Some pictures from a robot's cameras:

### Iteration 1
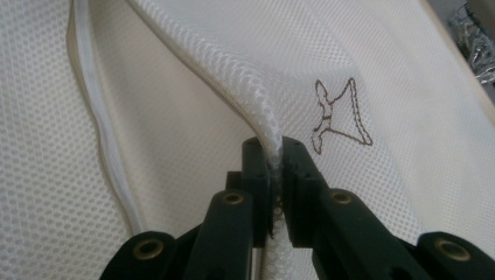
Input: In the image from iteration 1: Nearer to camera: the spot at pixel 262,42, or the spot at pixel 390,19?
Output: the spot at pixel 262,42

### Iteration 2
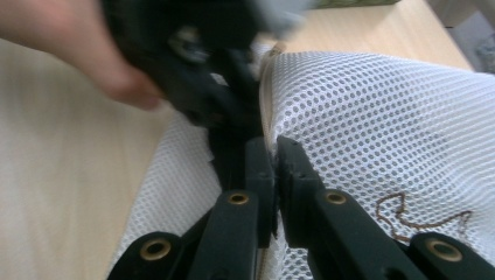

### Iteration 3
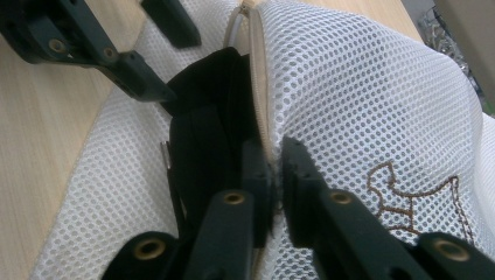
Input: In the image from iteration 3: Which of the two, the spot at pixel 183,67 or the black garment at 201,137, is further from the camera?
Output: the spot at pixel 183,67
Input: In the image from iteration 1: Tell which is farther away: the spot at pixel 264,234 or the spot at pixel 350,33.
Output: the spot at pixel 350,33
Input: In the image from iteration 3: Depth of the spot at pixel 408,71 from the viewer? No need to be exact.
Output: approximately 6 in
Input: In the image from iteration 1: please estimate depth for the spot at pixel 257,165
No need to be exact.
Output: approximately 3 in
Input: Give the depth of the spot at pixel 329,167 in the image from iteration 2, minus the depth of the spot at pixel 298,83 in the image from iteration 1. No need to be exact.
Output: -3 in
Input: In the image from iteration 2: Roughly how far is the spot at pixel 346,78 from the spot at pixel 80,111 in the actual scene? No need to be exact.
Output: approximately 7 in
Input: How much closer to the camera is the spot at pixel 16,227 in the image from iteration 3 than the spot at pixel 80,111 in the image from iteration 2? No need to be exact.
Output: 2 in
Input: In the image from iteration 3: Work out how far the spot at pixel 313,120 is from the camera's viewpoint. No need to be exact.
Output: approximately 5 in
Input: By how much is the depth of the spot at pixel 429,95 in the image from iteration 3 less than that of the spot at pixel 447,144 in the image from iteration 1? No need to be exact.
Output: 4 in
